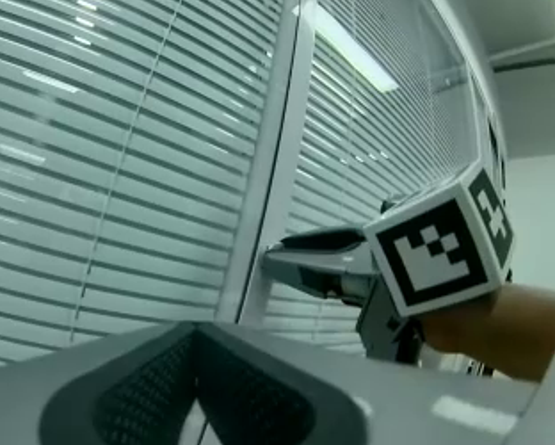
Find the depth of the point at x=326, y=61. 41.6 cm
For the log: distance between the point at x=326, y=61 and the point at x=228, y=77? 21.5 cm
Camera-to-point at x=228, y=77 range? 28.8 cm
For this photo, is the point at x=385, y=216 or the point at x=241, y=186 closer to the camera? the point at x=385, y=216
